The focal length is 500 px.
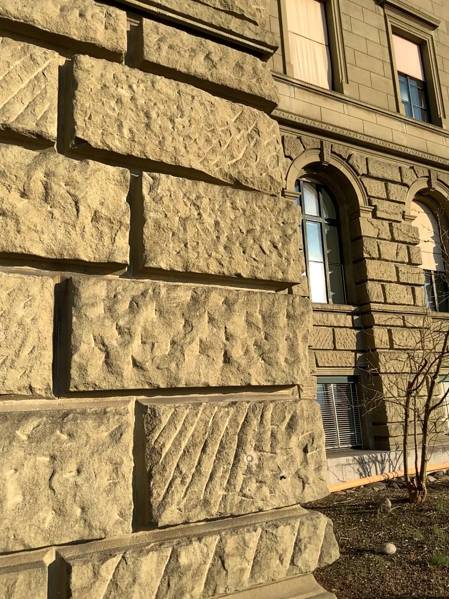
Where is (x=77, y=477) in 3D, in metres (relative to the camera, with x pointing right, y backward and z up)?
(-0.51, -1.73, -0.64)

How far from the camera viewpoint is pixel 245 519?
205 cm

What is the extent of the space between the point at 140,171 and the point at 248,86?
0.87 m

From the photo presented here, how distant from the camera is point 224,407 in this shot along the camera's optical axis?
2.13 m

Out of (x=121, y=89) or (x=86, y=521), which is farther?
(x=121, y=89)

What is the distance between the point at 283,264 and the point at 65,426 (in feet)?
4.09

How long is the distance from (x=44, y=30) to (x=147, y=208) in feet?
2.84

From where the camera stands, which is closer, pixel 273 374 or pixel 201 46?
pixel 273 374

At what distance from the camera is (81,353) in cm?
187

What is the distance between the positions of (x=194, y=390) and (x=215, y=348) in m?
0.20

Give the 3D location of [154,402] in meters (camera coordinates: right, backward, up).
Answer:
(-0.28, -2.01, -0.44)

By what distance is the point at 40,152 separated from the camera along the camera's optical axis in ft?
6.51

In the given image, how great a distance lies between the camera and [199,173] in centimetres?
237

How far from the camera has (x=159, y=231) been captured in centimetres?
216

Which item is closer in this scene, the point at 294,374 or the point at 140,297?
the point at 140,297

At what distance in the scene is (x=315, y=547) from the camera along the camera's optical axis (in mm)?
2172

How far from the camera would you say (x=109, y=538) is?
5.86ft

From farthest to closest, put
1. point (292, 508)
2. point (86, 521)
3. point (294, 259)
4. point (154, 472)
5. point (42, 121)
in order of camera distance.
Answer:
point (294, 259) > point (292, 508) > point (42, 121) > point (154, 472) > point (86, 521)

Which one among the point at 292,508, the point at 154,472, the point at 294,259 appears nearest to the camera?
the point at 154,472

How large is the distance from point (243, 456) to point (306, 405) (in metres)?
0.40

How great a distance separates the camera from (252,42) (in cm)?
273

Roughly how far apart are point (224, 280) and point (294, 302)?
375 millimetres

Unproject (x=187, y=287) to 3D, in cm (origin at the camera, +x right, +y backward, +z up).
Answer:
(-16, -215, 2)
